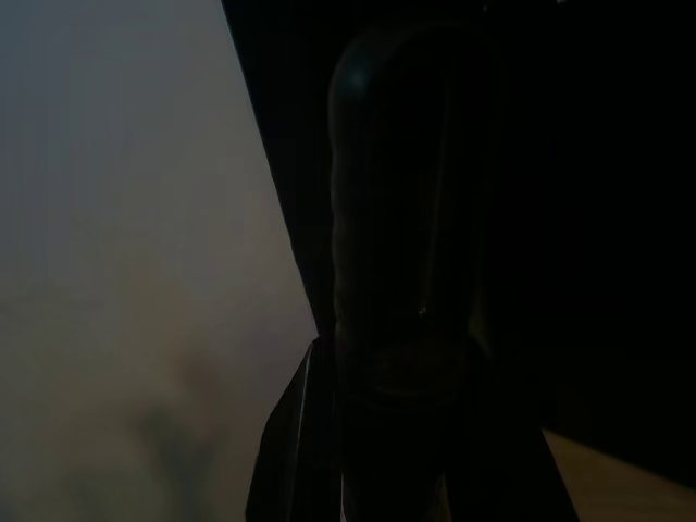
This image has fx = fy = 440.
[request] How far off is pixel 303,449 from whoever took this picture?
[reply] 68 mm
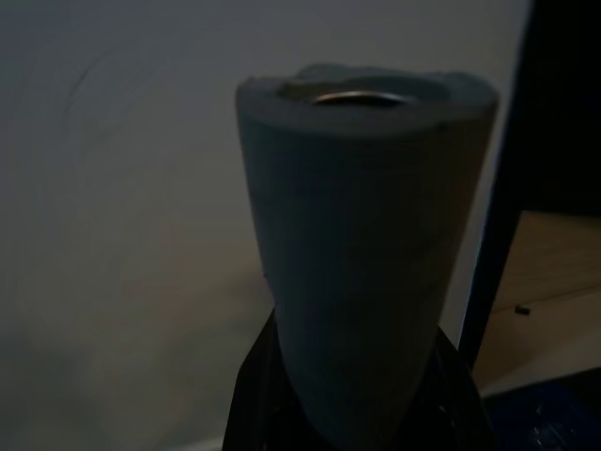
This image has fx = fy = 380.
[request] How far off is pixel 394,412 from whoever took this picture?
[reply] 67 mm
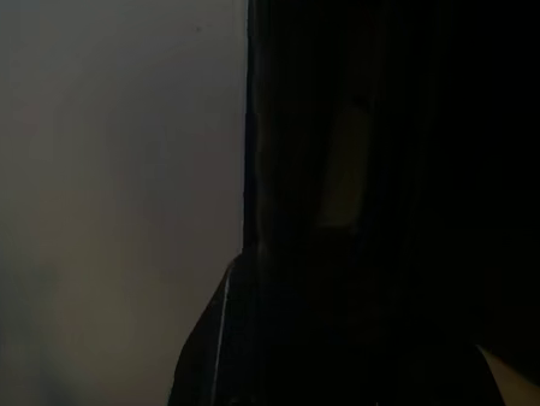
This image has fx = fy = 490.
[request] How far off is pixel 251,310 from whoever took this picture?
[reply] 76 mm
